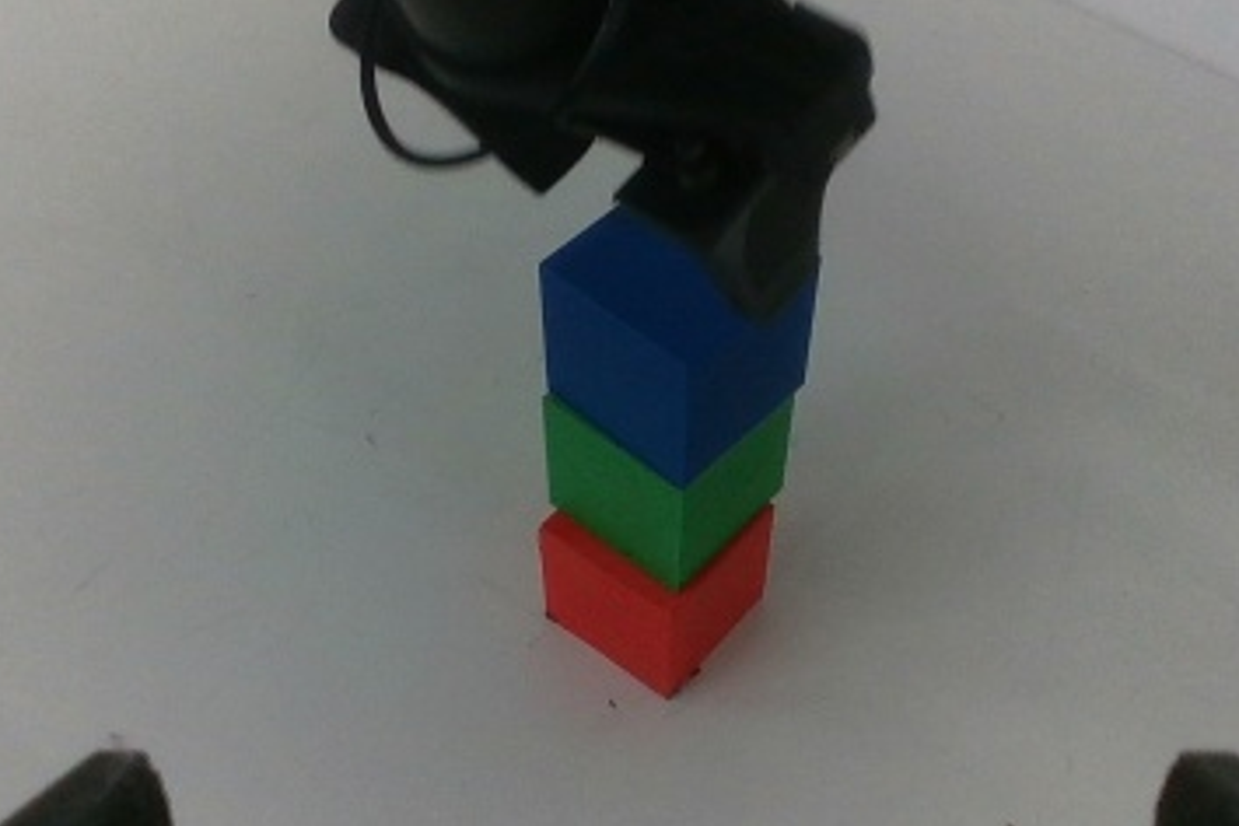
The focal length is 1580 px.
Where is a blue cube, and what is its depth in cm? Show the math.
Location: (670, 369)
Opposite edges: (543, 305), (784, 399)
Size in the image = √((784 − 543)² + (399 − 305)²) = 259 px
True size ≈ 6.6 cm
Depth = focal length × true size / size in the image = 1580 × 6.6 / 259 = 40.3 cm
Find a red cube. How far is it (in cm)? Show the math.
Location: (656, 628)
Opposite edges: (546, 607), (756, 600)
Size in the image = √((756 − 546)² + (607 − 600)²) = 210 px
True size ≈ 6.4 cm
Depth = focal length × true size / size in the image = 1580 × 6.4 / 210 = 48.2 cm
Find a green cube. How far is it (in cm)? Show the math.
Location: (670, 526)
Opposite edges: (549, 492), (773, 495)
Size in the image = √((773 − 549)² + (495 − 492)²) = 224 px
True size ≈ 6.3 cm
Depth = focal length × true size / size in the image = 1580 × 6.3 / 224 = 44.4 cm
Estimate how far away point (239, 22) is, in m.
0.675
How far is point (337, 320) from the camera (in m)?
0.573
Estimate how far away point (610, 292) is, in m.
0.375
